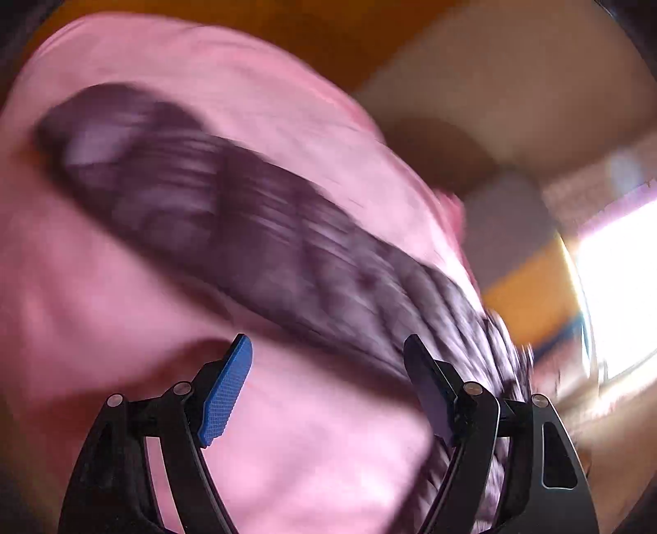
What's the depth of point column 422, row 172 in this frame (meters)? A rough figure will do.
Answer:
~1.17 meters
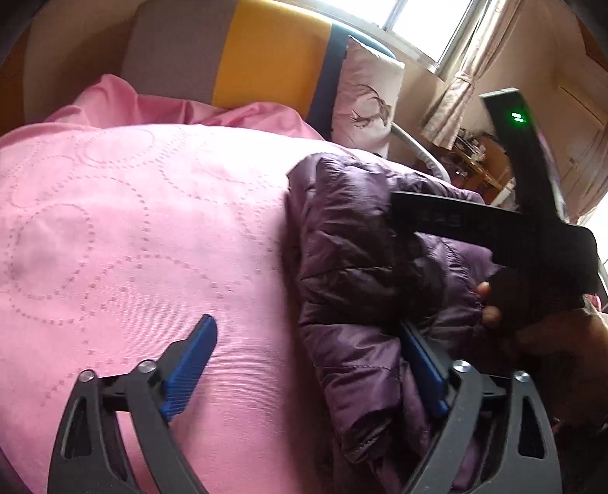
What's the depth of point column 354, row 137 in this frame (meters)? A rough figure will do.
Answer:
~0.87 meters
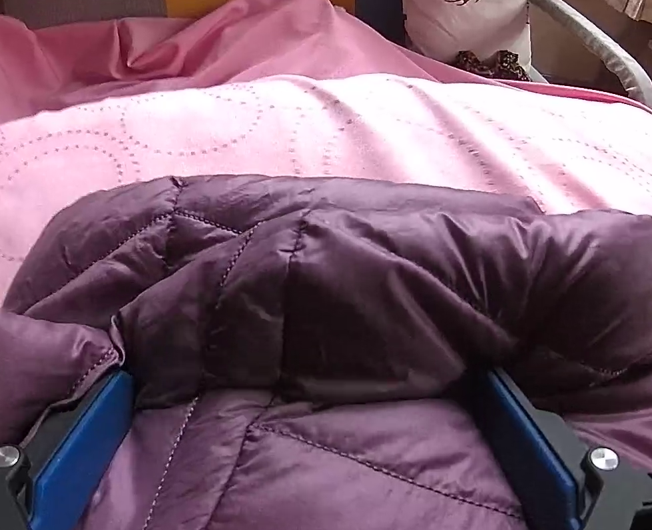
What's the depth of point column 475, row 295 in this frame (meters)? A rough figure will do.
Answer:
~0.10 meters
